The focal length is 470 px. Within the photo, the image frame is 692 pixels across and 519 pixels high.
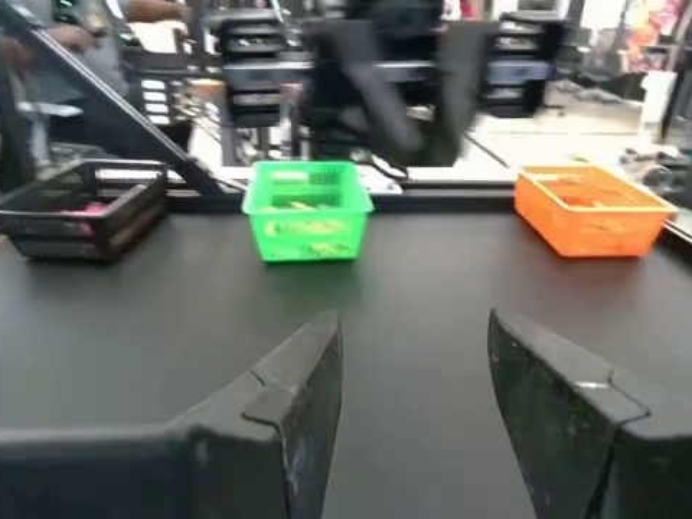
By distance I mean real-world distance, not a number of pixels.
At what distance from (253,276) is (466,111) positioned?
0.880 ft

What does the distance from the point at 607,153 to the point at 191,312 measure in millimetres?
4148

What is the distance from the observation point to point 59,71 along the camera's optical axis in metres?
0.49

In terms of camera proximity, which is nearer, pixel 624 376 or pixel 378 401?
pixel 624 376

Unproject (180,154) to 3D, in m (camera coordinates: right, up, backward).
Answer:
(-0.185, 0.118, -0.537)

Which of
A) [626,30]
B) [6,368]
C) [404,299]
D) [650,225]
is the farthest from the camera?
[626,30]

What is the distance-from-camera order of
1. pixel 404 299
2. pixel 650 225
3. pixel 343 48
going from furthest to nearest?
pixel 650 225
pixel 404 299
pixel 343 48

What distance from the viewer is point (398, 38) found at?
0.754 ft

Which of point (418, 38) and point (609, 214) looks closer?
point (418, 38)

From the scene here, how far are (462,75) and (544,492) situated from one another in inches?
7.44

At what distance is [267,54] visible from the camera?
23.2 cm

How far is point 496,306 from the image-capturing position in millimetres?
378

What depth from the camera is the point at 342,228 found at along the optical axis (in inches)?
16.84

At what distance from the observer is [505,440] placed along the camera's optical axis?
0.25 meters

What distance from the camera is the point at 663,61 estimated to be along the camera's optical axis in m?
3.36

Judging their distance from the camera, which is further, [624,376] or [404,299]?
[404,299]

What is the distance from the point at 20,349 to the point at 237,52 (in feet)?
0.83

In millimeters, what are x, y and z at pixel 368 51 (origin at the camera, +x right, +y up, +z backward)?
(10, 94, -211)

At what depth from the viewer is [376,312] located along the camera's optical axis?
14.67 inches

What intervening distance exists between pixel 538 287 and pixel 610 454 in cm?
37.4

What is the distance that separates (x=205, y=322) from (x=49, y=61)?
1.126 feet

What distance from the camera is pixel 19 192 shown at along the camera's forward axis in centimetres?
45.4

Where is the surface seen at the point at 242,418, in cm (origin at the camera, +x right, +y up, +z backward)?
(-1.3, -2.1, -6.2)
